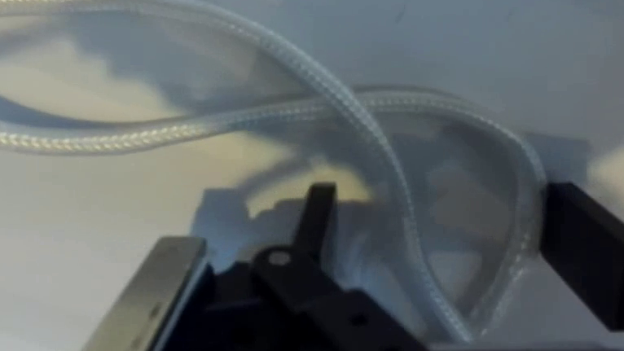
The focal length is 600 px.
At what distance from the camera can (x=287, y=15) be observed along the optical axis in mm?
154

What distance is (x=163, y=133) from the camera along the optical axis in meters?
0.163

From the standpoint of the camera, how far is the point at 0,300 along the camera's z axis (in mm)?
178

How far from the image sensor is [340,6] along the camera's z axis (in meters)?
0.152

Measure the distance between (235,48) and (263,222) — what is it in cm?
4.9

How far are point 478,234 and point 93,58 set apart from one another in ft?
0.377

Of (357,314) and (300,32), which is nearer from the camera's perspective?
(357,314)

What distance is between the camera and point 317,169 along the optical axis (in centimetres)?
16.4

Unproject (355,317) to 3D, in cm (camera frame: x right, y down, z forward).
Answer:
(0.7, 2.3, 9.6)

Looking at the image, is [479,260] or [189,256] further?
[479,260]

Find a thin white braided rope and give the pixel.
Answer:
(112,142)

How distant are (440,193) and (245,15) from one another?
7.1cm

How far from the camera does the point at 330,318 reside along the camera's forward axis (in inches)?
3.78

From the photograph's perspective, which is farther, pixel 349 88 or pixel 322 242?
pixel 349 88

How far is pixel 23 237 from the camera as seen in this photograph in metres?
0.173

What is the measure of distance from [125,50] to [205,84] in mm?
23

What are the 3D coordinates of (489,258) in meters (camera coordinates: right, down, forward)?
(0.051, 0.024, 0.169)

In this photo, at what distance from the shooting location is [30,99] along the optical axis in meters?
0.162
